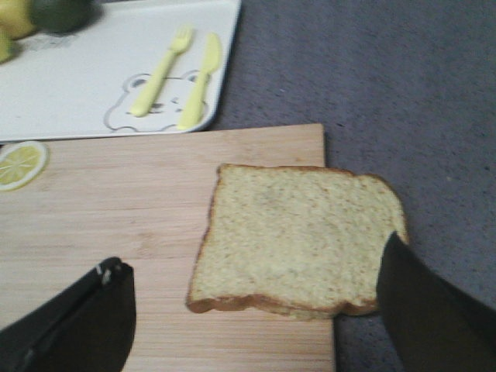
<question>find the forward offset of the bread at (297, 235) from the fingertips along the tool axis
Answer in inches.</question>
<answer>approx. 5.6 in</answer>
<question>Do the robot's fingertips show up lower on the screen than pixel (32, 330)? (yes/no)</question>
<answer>no</answer>
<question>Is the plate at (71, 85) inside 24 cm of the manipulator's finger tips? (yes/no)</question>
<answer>no</answer>
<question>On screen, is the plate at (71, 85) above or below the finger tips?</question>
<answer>above</answer>
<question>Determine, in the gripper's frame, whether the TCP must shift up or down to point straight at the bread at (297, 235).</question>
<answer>down</answer>
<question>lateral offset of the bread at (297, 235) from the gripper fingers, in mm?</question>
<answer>right by 33 mm</answer>
